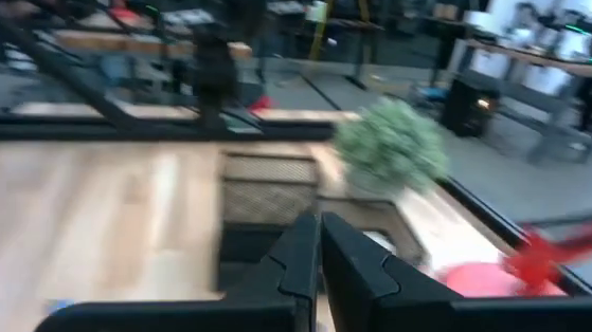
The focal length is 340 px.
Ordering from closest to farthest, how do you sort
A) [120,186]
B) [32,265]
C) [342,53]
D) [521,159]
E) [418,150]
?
[32,265] → [418,150] → [120,186] → [521,159] → [342,53]

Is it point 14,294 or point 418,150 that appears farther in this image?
point 418,150

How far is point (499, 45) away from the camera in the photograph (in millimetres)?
3232

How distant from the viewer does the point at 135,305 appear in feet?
0.115

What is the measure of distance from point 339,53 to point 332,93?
919mm

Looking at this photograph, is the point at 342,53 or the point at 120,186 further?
the point at 342,53

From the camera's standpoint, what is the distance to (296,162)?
37.8 cm

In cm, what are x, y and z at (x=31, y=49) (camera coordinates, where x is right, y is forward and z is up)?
(-37.9, 48.3, 16.7)

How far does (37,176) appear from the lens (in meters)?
0.459

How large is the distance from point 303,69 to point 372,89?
96.2 centimetres

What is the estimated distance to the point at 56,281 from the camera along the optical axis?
12.33 inches

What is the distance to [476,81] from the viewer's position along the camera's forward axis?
127.43 inches

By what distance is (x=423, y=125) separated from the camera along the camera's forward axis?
432mm

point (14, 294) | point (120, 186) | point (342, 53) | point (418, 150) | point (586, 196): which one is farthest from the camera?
point (342, 53)

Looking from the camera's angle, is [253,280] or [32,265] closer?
[253,280]

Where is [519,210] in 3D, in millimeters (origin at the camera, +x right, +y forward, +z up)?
(1457, 2238, -293)

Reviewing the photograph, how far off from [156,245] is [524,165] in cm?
331.6

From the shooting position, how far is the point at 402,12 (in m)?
4.581

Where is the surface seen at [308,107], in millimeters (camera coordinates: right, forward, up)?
(122, 3333, 568)

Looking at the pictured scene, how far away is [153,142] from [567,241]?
1.886ft

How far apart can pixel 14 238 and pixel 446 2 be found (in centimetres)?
424.4

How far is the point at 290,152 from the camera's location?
2.032 feet

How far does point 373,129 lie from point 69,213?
0.382m
